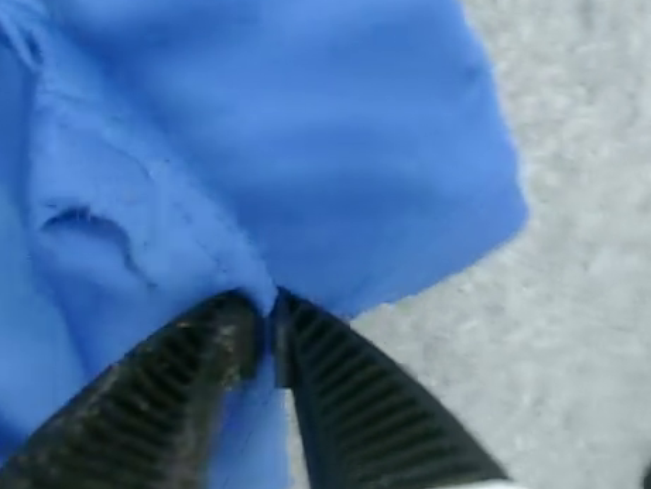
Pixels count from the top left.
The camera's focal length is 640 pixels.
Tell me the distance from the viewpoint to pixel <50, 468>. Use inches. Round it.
3 in

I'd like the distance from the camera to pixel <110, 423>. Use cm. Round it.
9 cm

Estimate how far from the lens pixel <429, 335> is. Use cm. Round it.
25 cm

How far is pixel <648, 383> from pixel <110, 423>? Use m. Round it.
0.30 m

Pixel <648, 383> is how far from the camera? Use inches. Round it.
13 in

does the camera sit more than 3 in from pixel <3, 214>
yep

